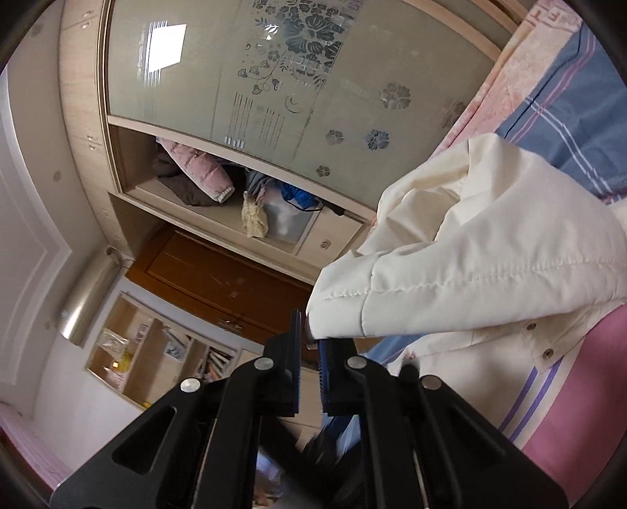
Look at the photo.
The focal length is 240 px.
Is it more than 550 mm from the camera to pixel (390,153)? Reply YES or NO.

YES

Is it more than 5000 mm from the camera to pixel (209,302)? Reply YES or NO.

NO

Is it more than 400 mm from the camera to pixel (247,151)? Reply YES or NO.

YES

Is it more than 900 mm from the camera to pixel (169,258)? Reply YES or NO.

YES

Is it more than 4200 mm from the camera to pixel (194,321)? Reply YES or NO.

NO

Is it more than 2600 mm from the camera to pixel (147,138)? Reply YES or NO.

NO

